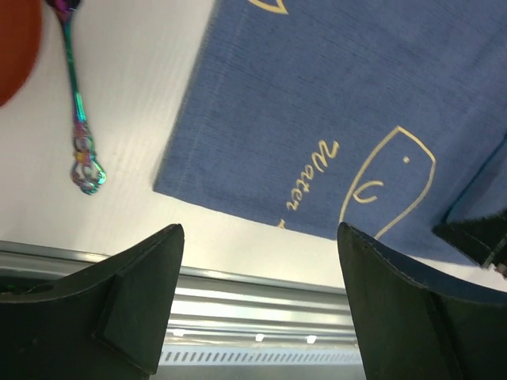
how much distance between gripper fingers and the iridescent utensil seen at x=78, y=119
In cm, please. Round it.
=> 18
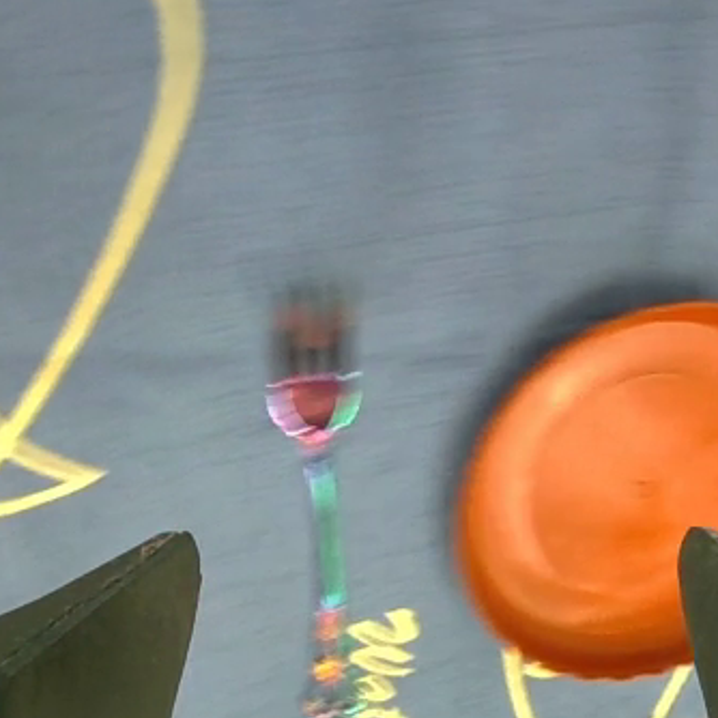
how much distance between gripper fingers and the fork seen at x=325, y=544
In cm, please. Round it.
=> 19
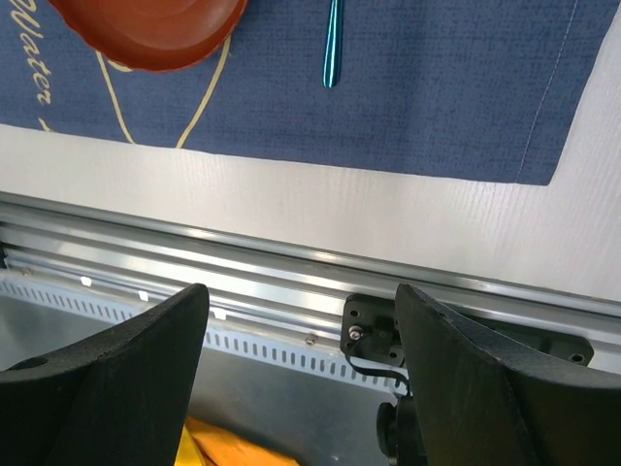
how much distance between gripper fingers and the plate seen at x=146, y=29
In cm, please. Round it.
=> 23
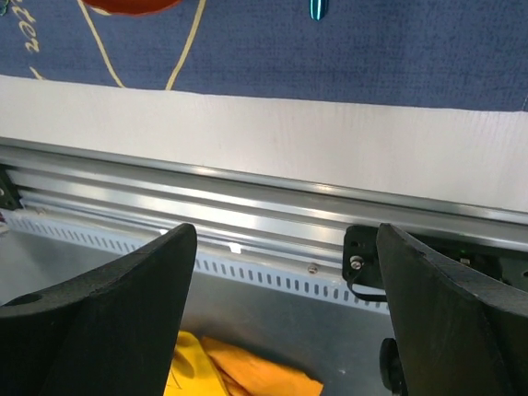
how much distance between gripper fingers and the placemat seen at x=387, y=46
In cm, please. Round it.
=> 14
